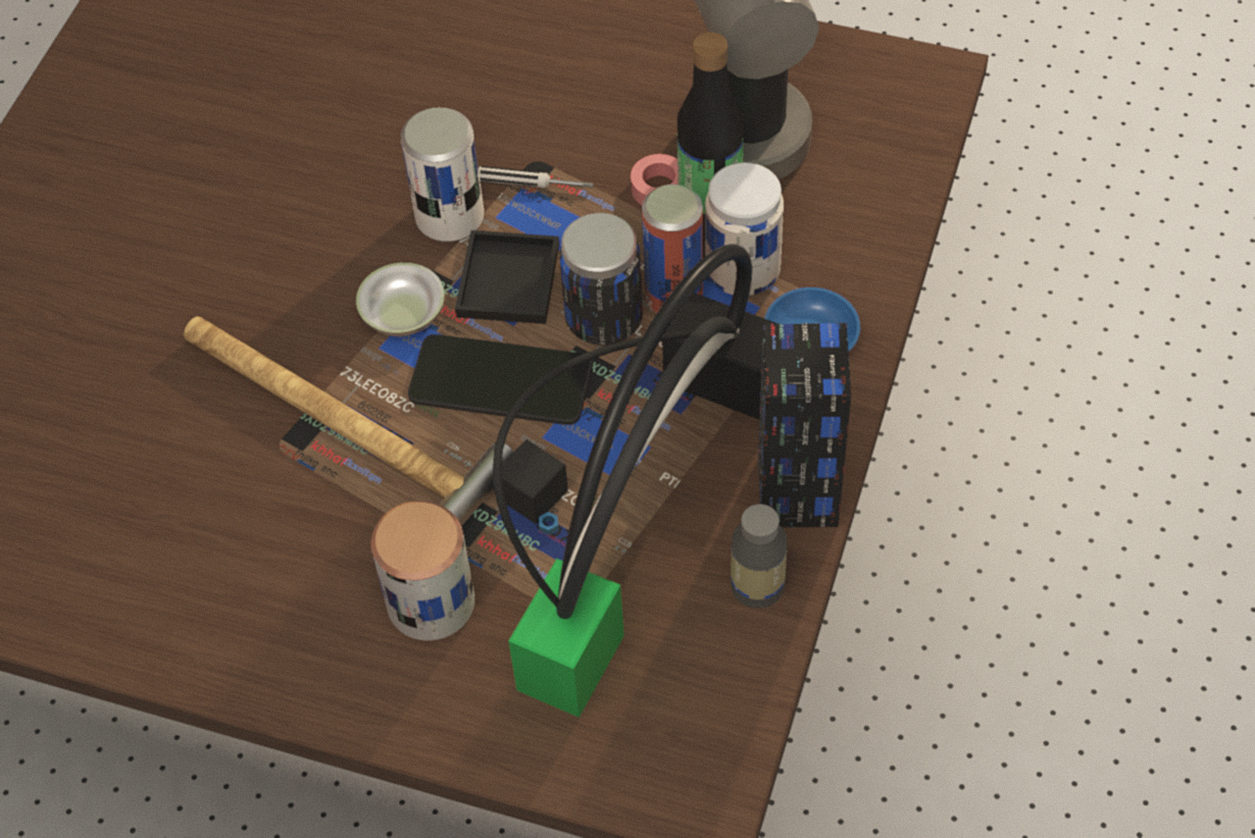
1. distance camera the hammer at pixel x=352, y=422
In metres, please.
1.83
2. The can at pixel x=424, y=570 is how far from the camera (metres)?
1.65
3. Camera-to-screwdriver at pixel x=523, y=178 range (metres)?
2.00
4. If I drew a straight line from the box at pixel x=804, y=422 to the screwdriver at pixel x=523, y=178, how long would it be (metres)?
0.48
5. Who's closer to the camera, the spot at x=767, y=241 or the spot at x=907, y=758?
spot at x=767, y=241
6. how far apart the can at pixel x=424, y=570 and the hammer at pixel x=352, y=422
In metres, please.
0.23
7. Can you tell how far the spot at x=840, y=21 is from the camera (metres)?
3.03
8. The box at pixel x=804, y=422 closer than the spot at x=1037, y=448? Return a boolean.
True
